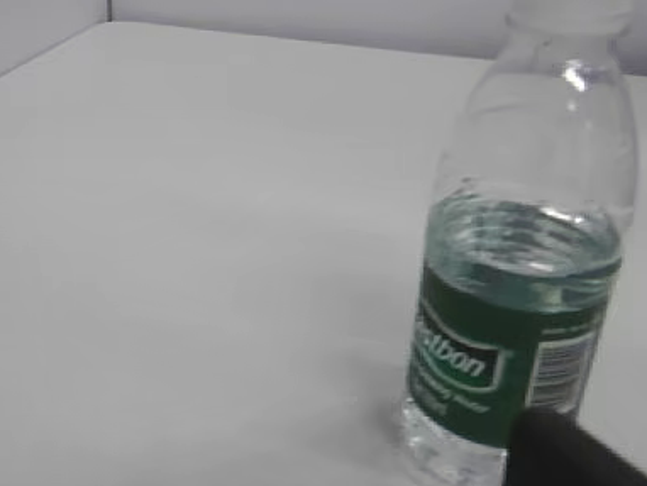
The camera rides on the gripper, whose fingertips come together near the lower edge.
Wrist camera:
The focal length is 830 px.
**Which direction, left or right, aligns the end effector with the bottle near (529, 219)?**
right

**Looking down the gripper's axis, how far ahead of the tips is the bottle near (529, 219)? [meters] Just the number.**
0.135

